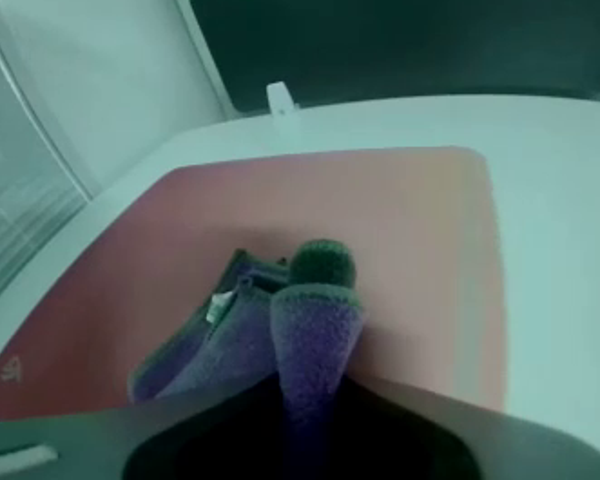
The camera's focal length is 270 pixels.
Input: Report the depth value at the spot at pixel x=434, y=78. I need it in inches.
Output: About 13.6 inches.
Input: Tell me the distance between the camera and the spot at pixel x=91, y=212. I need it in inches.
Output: About 18.1 inches.
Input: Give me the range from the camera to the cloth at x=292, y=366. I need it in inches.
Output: About 3.6 inches.
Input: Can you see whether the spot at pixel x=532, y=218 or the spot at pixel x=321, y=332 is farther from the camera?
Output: The spot at pixel x=532, y=218.
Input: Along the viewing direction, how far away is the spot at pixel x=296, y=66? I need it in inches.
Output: About 16.1 inches.
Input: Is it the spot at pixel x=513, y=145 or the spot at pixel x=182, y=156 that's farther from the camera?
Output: The spot at pixel x=182, y=156.
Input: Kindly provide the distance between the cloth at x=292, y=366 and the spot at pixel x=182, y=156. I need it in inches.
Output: About 19.7 inches.
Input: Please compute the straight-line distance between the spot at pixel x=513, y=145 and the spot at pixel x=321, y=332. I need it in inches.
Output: About 11.6 inches.
